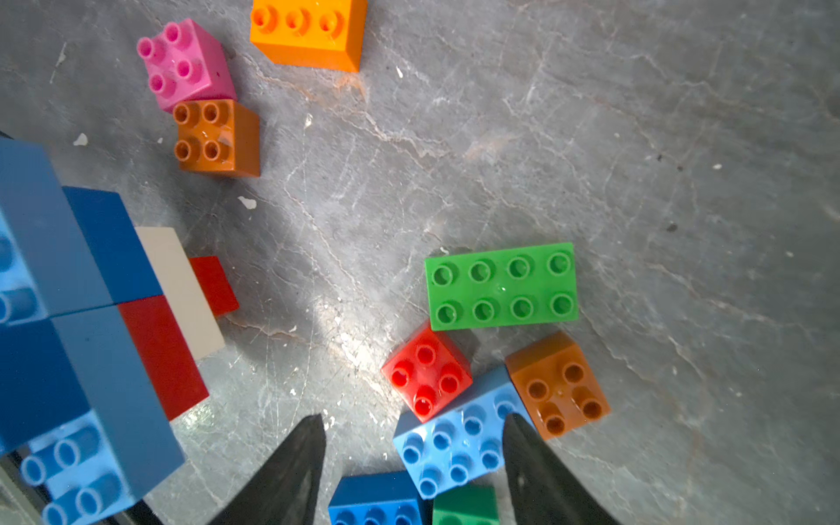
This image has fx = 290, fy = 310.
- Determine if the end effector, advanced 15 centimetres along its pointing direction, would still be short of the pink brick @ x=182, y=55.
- Nope.
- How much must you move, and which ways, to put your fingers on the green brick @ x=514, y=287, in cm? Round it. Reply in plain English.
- To land the fingertips on the green brick @ x=514, y=287, translate the gripper 4 centimetres to the right, 2 centimetres up and 5 centimetres forward.
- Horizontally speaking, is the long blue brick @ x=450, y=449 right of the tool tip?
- Yep.
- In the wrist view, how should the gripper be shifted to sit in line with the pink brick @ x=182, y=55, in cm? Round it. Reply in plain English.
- The horizontal and vertical correction to target the pink brick @ x=182, y=55 is 11 centimetres to the left and 11 centimetres up.
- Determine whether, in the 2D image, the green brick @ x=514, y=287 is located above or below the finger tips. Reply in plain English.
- The green brick @ x=514, y=287 appears above the finger tips in the 2D image.
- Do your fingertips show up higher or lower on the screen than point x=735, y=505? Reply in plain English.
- The fingertips are higher in the shot.
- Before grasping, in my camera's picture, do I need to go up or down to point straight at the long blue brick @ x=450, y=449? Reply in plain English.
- In the wrist camera frame, the gripper points at the long blue brick @ x=450, y=449 by going down.
